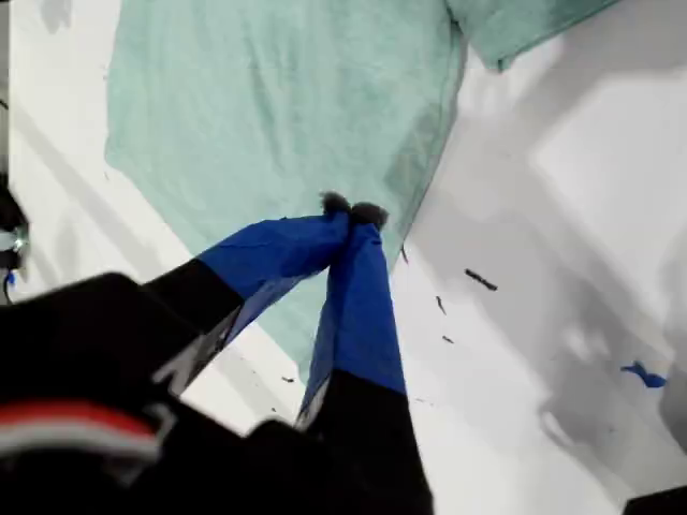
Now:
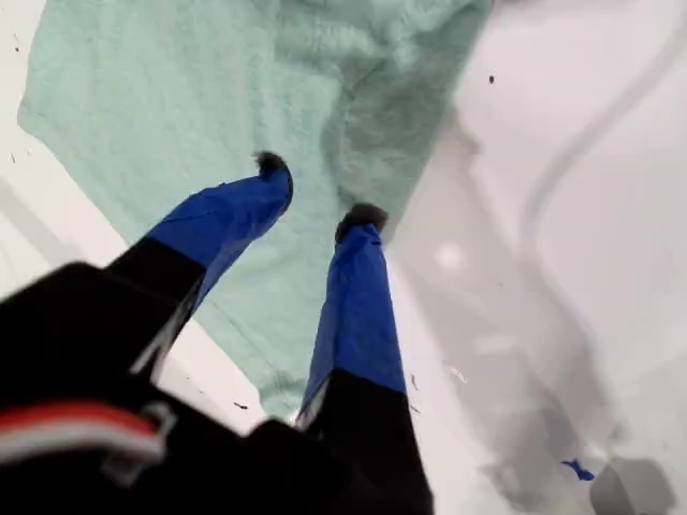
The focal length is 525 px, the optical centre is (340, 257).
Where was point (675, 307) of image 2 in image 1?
out of view
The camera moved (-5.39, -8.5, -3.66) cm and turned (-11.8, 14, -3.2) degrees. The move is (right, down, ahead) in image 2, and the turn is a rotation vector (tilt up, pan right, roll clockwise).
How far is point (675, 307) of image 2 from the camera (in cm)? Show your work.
Match in image 1: out of view, so can't triangulate
Depth by eye: about 20.2 cm
